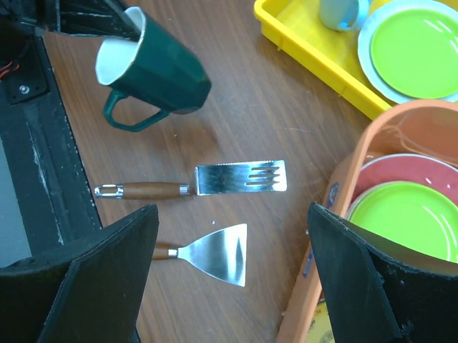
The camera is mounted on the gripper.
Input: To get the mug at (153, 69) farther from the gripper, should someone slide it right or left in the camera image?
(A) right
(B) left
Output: (B)
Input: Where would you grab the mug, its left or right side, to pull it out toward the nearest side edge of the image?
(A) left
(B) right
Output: (A)
